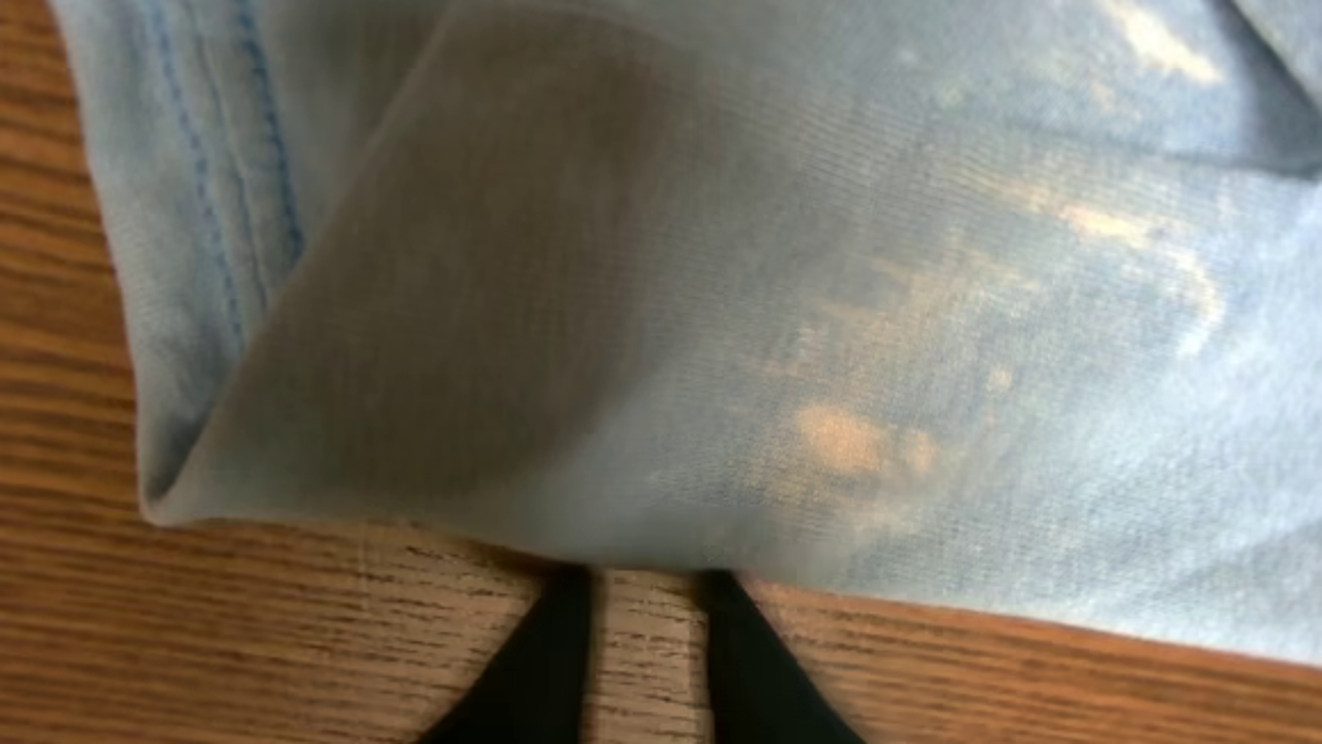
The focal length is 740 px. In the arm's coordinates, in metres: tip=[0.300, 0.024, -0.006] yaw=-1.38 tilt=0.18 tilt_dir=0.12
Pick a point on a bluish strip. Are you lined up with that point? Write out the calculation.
Bluish strip: pixel (293, 227)
Spot straight below the gripper: (646, 577)
Offset right in the image: about -0.041 m
Offset up in the image: about 0.047 m
Image right, in the arm's axes = (cos(yaw), sin(yaw)) = (cos(-1.38), sin(-1.38)) = (0.190, -0.982)
Image up, in the arm's axes = (-sin(yaw), cos(yaw)) = (0.982, 0.190)
Move = offset right * image right + offset up * image up = -0.041 * (0.190, -0.982) + 0.047 * (0.982, 0.190) = (0.038, 0.049) m
New position = tip + move = (0.300, 0.024) + (0.038, 0.049) = (0.338, 0.073) m
Distance to move = sqrt(0.038^2 + 0.049^2) = 0.062 m
Lined up (within 0.02 m)? 0.062 >= 0.02, so no
